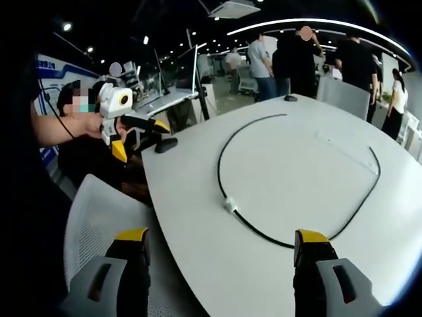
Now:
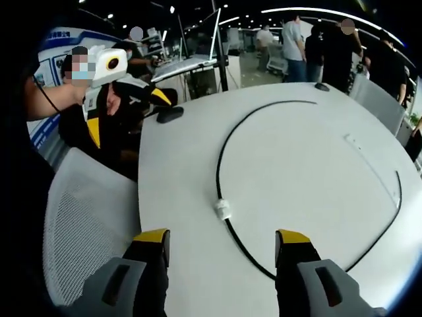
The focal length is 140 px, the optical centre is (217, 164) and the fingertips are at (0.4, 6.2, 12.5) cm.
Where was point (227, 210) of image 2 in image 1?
[233, 204]
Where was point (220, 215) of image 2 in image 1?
[229, 208]
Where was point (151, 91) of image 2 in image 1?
[154, 122]
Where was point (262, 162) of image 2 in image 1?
[252, 167]
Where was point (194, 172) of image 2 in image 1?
[201, 184]
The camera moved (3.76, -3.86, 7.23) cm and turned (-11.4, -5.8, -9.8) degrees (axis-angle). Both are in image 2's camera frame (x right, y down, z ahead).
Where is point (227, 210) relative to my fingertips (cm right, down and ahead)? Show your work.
Same point in image 1: (233, 204)
Lens distortion: small
Without the rotation = (233, 204) rotated by (11.4, 5.8, 9.8) degrees = (242, 179)
Disparity in y = 179 − 210 = -31 px
Pixels from centre = 179 − 164 = 15 px
Depth = (focal length × move down − pixels from centre × move ahead) ÷ disparity = (140 × (-3.86) − 15 × 7.23) ÷ (-31) = (-540.4 − 108.45) ÷ (-31) = -648.85 ÷ (-31) = 20.9 cm
Right of the camera ≈ 1.7 cm
Down from the camera ≈ 7.2 cm
From the fingertips = (right, down, depth) − fingertips = (1.7, 7.2, 20.9) − (0.4, 6.2, 12.5) = (1.3, 1.0, 8.4) cm
Between the fingers? no
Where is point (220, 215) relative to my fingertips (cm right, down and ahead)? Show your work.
Same point in image 1: (229, 208)
Lens distortion: small
Without the rotation = (229, 208) rotated by (11.4, 5.8, 9.8) degrees = (237, 182)
Disparity in y = 182 − 215 = -33 px
Pixels from centre = 182 − 164 = 18 px
Depth = (focal length × move down − pixels from centre × move ahead) ÷ disparity = (140 × (-3.86) − 18 × 7.23) ÷ (-33) = (-540.4 − 130.14) ÷ (-33) = -670.54 ÷ (-33) = 20.3 cm
Right of the camera ≈ 0.6 cm
Down from the camera ≈ 7.7 cm
From the fingertips = (right, down, depth) − fingertips = (0.6, 7.7, 20.3) − (0.4, 6.2, 12.5) = (0.2, 1.5, 7.8) cm
Between the fingers? no
